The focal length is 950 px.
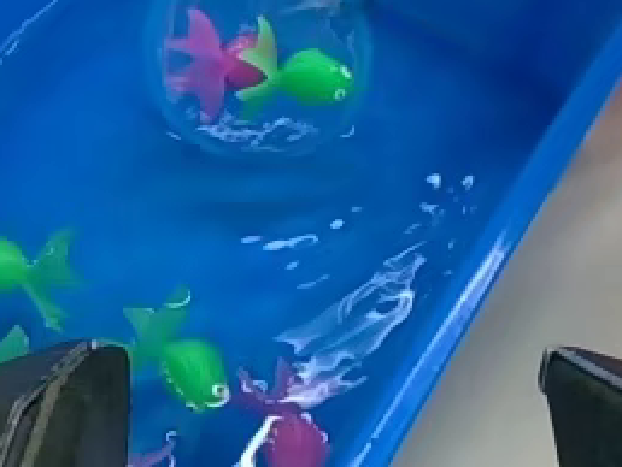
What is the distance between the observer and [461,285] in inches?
9.04

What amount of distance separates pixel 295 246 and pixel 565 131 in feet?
0.298

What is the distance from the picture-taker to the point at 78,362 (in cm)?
8.0

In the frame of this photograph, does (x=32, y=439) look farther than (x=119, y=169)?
No

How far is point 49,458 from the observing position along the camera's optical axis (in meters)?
0.067

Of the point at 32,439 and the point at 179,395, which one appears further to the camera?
the point at 179,395

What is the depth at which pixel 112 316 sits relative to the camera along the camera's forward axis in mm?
277

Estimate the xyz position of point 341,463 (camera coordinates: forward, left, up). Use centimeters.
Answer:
(20.3, -0.6, -5.0)

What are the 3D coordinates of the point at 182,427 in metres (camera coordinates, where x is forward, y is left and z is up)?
(0.253, 0.036, -0.053)

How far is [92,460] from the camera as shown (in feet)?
0.249

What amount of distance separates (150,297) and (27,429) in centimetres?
21.6

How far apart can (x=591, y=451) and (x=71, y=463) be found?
48 mm

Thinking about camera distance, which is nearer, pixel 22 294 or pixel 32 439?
pixel 32 439

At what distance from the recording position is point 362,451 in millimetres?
204

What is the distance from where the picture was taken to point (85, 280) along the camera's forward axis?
0.284 m

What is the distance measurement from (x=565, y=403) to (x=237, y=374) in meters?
0.179

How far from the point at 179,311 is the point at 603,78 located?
0.144 metres

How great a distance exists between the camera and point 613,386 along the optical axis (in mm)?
83

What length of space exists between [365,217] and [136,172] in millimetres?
77

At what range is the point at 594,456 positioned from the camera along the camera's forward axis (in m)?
0.086

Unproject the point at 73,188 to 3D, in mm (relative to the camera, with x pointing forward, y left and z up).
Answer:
(303, 77, 14)
